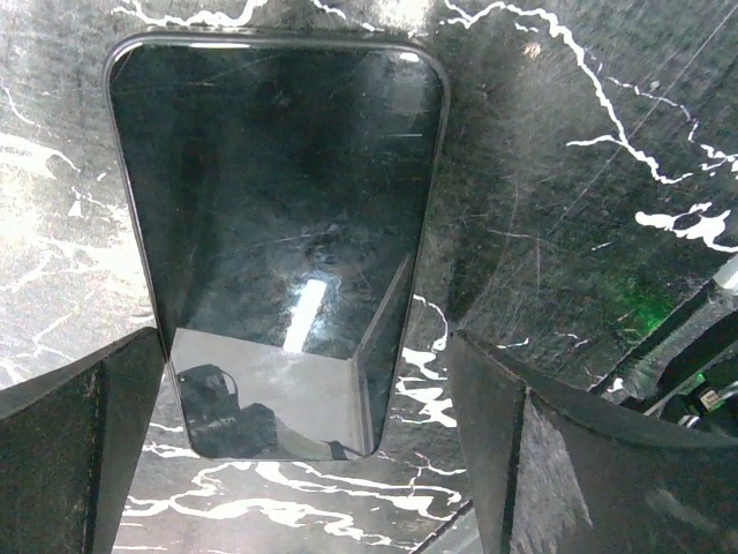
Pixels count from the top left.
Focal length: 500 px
Measured from the camera, the surface at x=75, y=338 is 15.0 centimetres away.
Measured from the camera, the surface at x=507, y=433 is 10.3 centimetres away.
Measured from the camera, the surface at x=2, y=140 is 10.7 centimetres away.
Measured from the camera, the surface at x=35, y=356 is 15.3 centimetres away.
